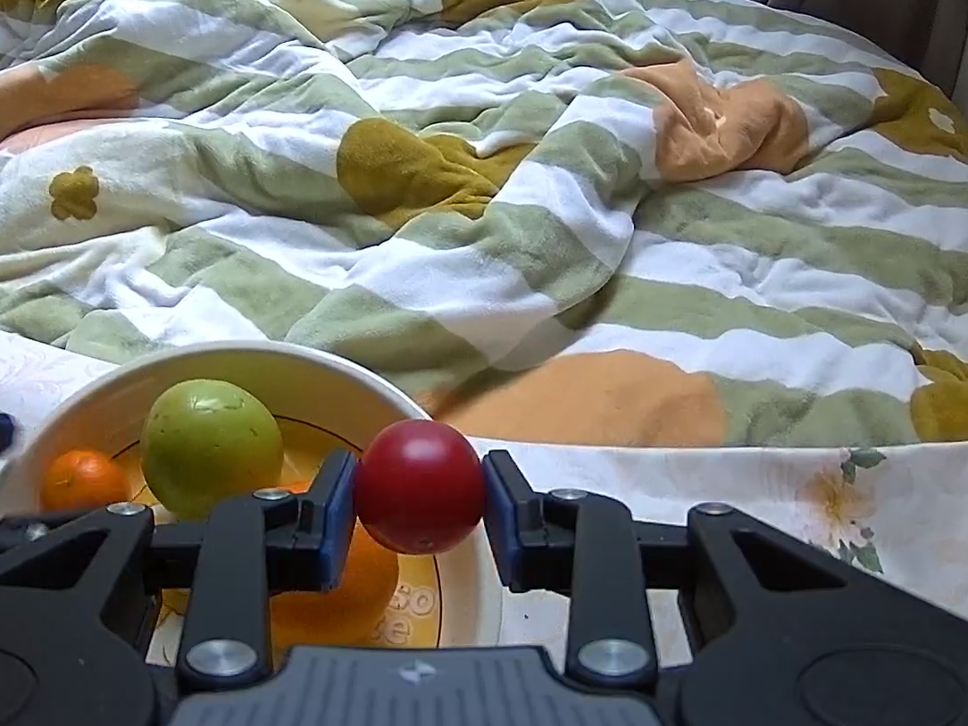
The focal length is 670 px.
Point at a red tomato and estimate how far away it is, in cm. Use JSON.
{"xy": [417, 477], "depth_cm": 12.6}
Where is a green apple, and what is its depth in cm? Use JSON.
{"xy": [209, 437], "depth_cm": 20.8}
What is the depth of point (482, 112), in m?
0.71
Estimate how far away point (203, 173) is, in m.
0.63
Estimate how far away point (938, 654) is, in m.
0.05
